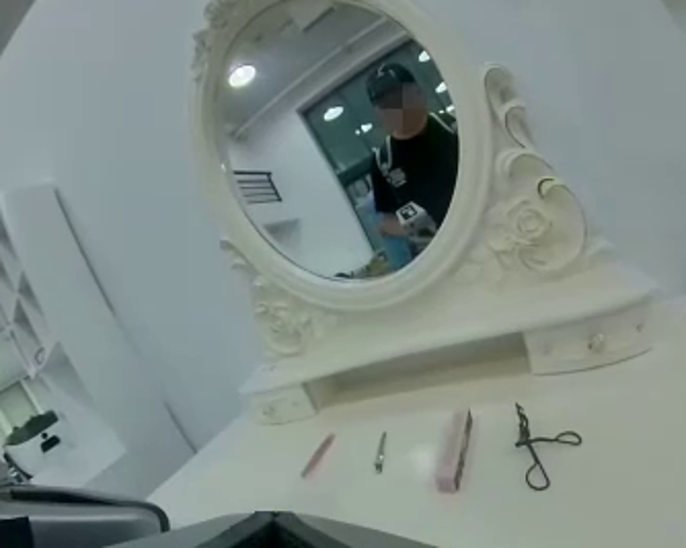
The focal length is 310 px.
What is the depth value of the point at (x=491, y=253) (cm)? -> I'd say 50.6 cm.
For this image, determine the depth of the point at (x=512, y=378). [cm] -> I'd estimate 42.5 cm.
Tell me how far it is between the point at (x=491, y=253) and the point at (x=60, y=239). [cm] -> Approximately 140.0 cm.
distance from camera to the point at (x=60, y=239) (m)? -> Around 0.948 m.
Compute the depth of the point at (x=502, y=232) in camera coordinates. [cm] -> Somewhere near 49.1 cm.
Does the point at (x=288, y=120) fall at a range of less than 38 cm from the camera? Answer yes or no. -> no
